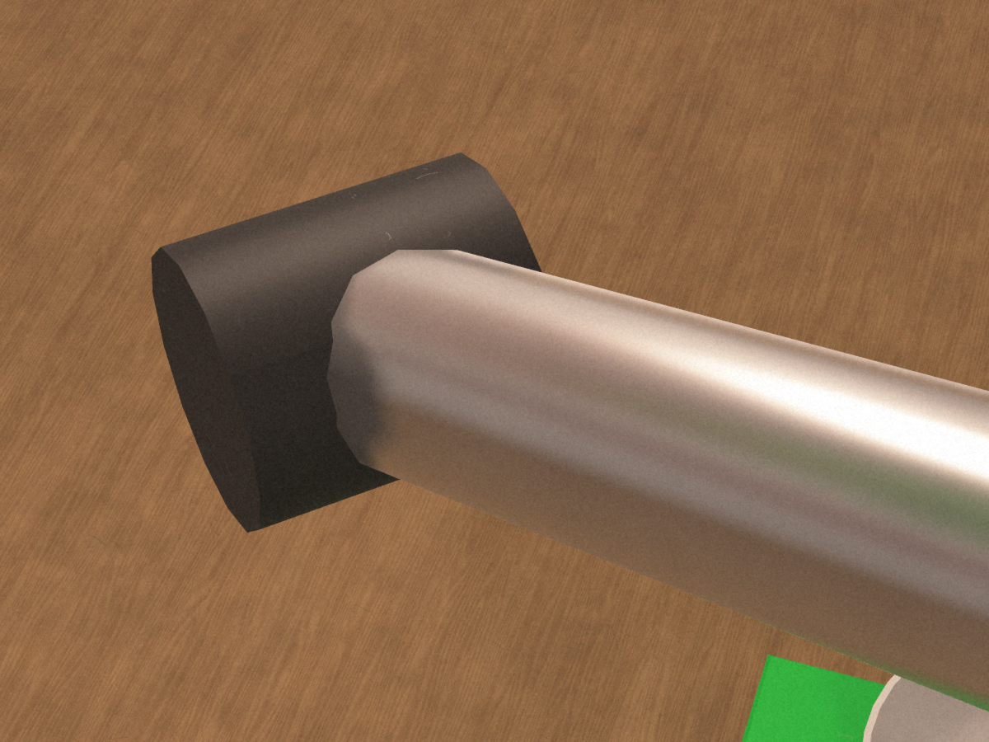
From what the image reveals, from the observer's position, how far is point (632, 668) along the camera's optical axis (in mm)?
2037

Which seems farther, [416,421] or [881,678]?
[881,678]

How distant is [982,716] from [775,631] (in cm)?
103.2

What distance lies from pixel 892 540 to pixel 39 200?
204.8 cm

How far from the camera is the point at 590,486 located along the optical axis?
537 mm

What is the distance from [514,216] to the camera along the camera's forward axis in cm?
63.4

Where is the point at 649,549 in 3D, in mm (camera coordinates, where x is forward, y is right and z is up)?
(528, 34, -40)

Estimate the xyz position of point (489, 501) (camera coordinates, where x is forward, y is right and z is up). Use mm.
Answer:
(578, -1, -32)

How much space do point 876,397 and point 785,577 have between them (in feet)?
0.137

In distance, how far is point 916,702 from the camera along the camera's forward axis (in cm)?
101.6

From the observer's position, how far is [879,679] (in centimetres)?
203.0

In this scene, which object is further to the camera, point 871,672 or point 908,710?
point 871,672

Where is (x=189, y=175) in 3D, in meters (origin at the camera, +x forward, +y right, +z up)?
(2.458, -0.315, 0.203)

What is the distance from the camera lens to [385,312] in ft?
1.976

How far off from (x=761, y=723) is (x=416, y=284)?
513 mm

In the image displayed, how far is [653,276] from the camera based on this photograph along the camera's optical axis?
235.9 centimetres

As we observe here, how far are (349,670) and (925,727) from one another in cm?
106.3

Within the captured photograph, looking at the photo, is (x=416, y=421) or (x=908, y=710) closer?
(x=416, y=421)

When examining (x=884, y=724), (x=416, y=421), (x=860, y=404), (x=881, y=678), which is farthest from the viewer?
(x=881, y=678)

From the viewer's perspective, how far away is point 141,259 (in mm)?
2374

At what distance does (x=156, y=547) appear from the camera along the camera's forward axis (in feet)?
6.972

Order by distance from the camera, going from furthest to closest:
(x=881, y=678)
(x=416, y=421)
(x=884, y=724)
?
1. (x=881, y=678)
2. (x=884, y=724)
3. (x=416, y=421)

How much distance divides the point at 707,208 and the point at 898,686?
1461mm
